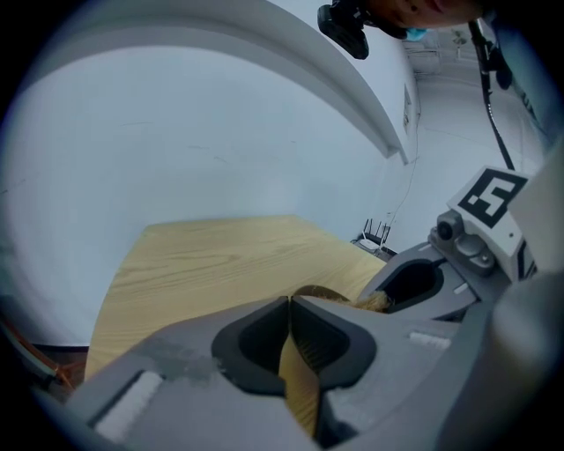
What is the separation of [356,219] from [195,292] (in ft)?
4.013

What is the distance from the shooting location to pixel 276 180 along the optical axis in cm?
50.8

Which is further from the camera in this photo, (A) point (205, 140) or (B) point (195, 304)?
(A) point (205, 140)

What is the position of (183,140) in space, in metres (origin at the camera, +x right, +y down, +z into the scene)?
(-0.281, -0.246, 0.280)

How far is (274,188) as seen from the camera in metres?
0.518

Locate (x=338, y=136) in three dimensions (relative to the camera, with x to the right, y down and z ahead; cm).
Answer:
(28.9, -48.6, 59.7)

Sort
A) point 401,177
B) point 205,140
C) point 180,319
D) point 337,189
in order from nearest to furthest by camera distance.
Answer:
point 180,319 < point 205,140 < point 337,189 < point 401,177

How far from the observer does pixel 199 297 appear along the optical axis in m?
0.166

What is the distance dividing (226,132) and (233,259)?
0.373m

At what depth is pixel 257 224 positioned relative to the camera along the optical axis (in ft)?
1.439

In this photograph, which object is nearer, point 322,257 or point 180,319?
point 180,319

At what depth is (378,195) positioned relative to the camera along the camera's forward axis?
1213 millimetres

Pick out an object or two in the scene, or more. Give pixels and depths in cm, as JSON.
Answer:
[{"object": "scrubber", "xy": [374, 303], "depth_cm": 9.5}]

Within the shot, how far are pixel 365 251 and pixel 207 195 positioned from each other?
52.1 cm

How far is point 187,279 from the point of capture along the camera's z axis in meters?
0.187

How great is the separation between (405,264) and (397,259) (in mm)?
16

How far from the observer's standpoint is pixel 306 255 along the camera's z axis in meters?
0.310

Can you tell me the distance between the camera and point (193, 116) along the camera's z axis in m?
0.263
